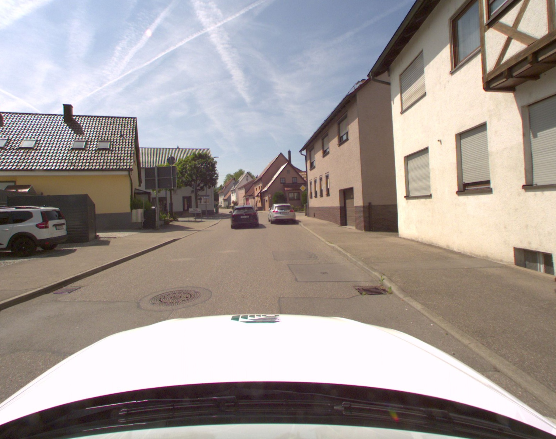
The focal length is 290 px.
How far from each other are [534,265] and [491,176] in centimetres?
178

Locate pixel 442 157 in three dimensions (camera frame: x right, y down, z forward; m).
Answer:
(4.27, -1.64, 8.15)

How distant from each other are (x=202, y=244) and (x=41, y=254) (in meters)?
5.51

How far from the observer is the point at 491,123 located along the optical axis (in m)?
6.24

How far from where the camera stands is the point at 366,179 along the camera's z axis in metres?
14.4

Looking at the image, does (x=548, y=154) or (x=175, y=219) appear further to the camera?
(x=175, y=219)

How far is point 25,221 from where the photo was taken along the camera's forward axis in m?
9.10

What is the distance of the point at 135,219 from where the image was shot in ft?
61.6

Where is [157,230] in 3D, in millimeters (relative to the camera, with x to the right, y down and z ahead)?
(-7814, 687, 18327)

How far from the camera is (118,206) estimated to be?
18335 millimetres

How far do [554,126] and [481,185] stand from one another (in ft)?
6.83

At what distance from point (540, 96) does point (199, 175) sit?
3287 cm

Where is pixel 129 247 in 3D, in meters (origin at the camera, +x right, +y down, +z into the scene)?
(-5.66, 1.06, 10.74)

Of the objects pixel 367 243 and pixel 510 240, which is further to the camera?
pixel 367 243

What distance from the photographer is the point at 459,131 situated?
730 centimetres

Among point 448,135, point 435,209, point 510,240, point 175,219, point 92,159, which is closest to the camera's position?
point 510,240

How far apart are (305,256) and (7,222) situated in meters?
9.68

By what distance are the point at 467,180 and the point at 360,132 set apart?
7.70m

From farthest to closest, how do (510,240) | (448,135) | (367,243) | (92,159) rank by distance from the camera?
1. (92,159)
2. (367,243)
3. (448,135)
4. (510,240)

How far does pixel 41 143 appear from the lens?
1755 cm

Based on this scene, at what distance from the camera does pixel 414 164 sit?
1004cm

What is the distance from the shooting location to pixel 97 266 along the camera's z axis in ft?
24.4

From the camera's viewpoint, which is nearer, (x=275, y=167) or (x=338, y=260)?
(x=338, y=260)
